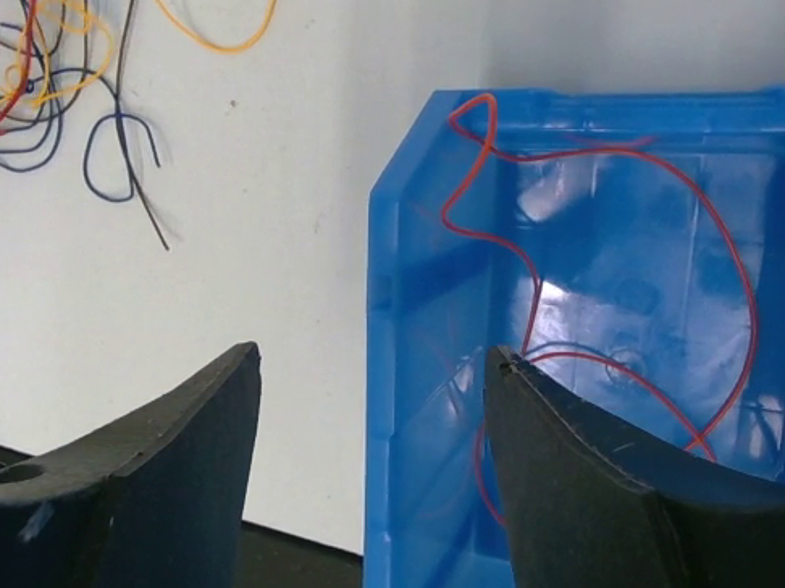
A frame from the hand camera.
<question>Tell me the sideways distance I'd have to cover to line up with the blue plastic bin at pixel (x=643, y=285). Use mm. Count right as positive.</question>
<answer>+115</answer>
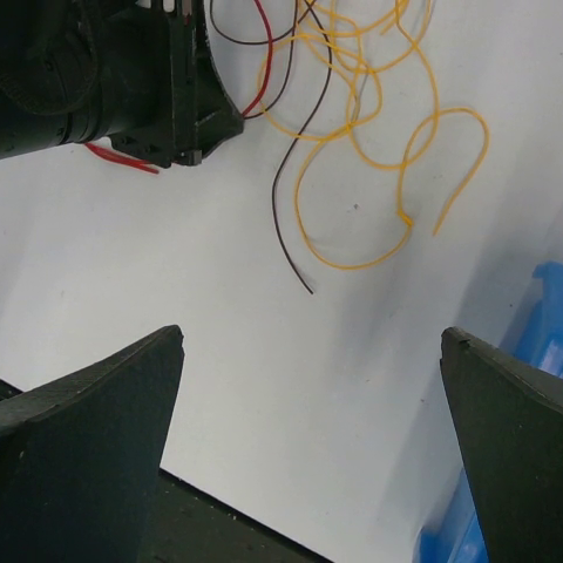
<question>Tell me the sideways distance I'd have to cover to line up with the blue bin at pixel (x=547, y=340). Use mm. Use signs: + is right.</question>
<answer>+103</answer>
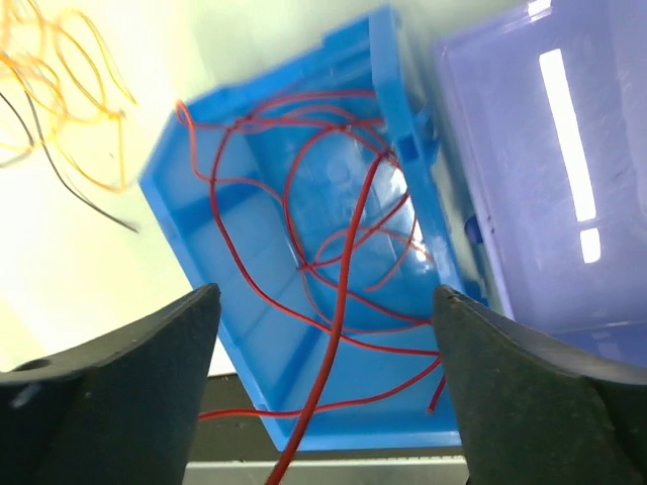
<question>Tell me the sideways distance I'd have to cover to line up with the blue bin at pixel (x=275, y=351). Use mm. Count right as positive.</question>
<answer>-36</answer>
